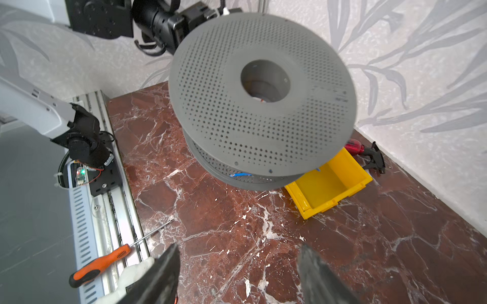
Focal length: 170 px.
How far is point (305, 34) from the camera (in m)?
0.214
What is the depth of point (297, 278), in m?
0.364
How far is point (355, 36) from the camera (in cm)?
52.7
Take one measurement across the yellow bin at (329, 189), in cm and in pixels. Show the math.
True size ≈ 18.7 cm
Opposite edges: (296, 205), (359, 164)
Size in the image = √((359 − 296)² + (205 − 164)²) = 75 px
